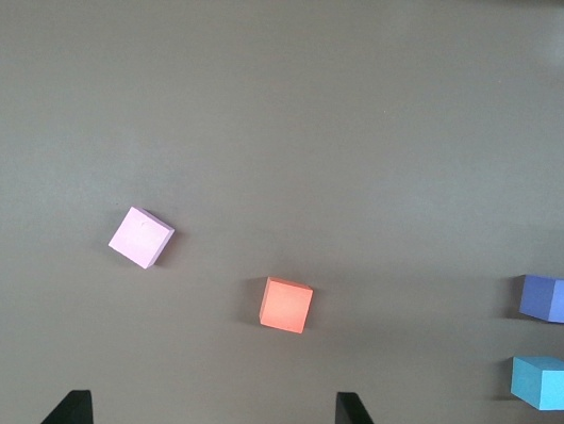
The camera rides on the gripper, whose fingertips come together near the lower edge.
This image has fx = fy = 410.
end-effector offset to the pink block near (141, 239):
4.9 in left, 2.2 in up, 15.8 in forward
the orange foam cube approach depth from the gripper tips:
15.8 in
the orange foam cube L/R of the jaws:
Right
